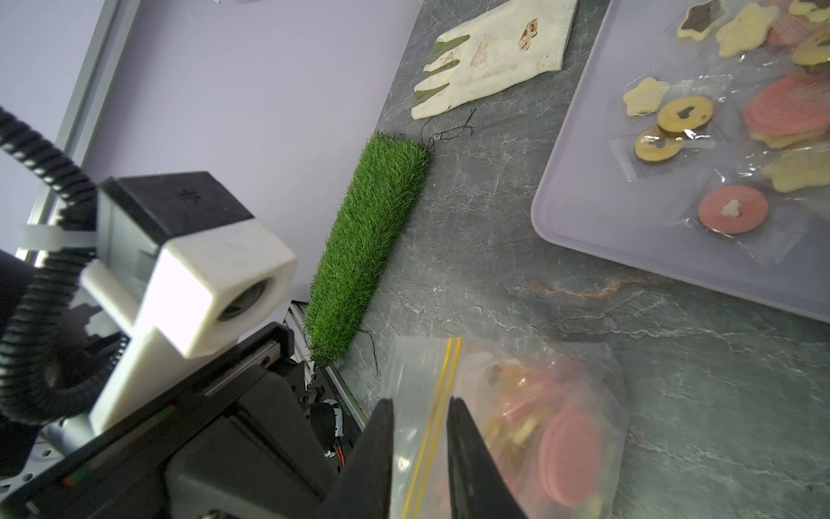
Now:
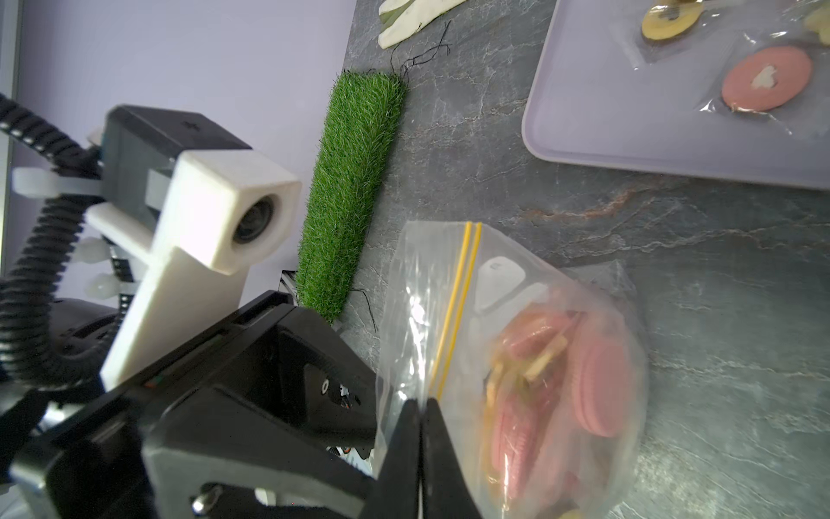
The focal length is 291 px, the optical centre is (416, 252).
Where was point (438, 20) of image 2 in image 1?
[465, 106]
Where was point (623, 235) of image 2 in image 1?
[615, 319]
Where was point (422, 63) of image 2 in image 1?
[448, 138]
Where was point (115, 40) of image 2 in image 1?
[188, 87]
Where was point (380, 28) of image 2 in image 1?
[413, 101]
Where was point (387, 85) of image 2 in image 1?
[415, 152]
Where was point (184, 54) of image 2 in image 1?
[242, 103]
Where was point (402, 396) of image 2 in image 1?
moved
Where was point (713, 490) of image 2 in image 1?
out of view
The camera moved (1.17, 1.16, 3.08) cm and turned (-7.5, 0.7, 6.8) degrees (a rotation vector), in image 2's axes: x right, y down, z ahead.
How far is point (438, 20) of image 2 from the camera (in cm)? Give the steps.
Match in image 1: (465, 106)
Lens distortion: small, but non-square pixels can throw off triangulation
Depth by eye ≈ 35.9 cm
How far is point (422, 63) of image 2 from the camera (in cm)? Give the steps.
Match in image 1: (448, 138)
Lens distortion: small, but non-square pixels can throw off triangulation
Depth by eye ≈ 36.7 cm
